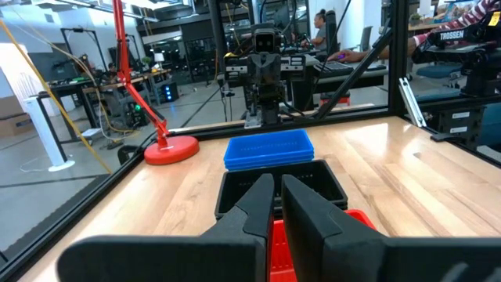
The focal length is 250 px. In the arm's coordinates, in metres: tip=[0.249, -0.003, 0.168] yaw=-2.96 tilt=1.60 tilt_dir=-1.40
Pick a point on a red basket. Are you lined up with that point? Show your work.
Red basket: at (280, 250)
Spot straight below the gripper: below the picture
Error right in the picture ≈ -0.001 m
Error up in the picture ≈ 0.114 m
Picture right, in the arm's axes = (cos(yaw), sin(yaw)) = (cos(-2.96), sin(-2.96)) = (-0.984, -0.181)
Picture up, in the arm's axes = (-sin(yaw), cos(yaw)) = (0.181, -0.984)
Move = error right × picture right + error up × picture up = -0.001 × (-0.984, -0.181) + 0.114 × (0.181, -0.984) = (0.022, -0.112) m
Goal = tip + move = (0.249, -0.003) + (0.022, -0.112) = (0.271, -0.115) m
Distance to move = √(0.022² + (-0.112)²) = 0.114 m
Lined up (within 0.02 m)? 0.114 ≥ 0.02, so no
